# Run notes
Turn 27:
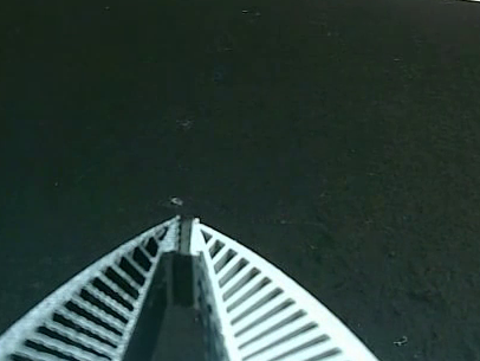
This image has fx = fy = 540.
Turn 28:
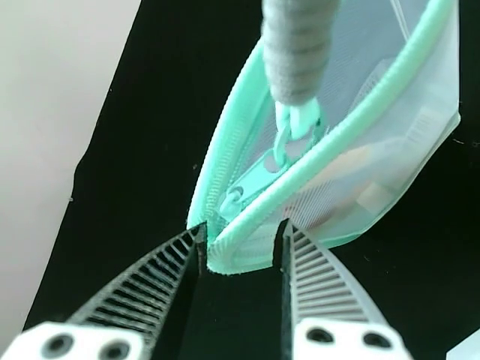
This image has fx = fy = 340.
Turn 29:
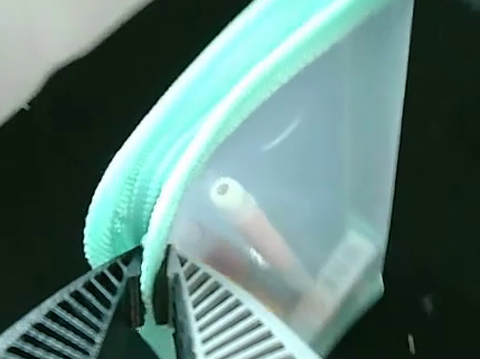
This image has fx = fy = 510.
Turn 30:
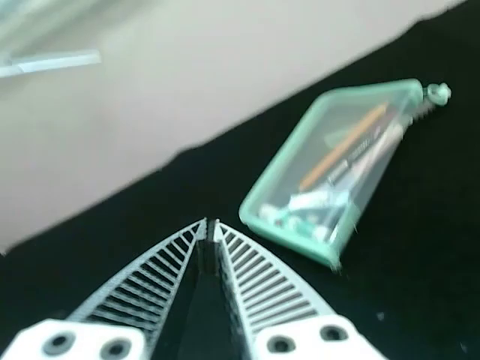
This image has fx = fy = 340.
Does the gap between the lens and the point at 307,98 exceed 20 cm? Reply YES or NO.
YES
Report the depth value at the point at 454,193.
Estimated at 29.0 cm.
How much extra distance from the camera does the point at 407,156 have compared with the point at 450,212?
About 5.2 cm further away.
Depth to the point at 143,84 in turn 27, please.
Approximately 31.0 cm.
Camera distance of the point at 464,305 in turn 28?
24.3 cm or so.
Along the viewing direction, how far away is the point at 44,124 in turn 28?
I'd estimate 43.1 cm.
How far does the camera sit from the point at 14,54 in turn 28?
Close to 39.0 cm.
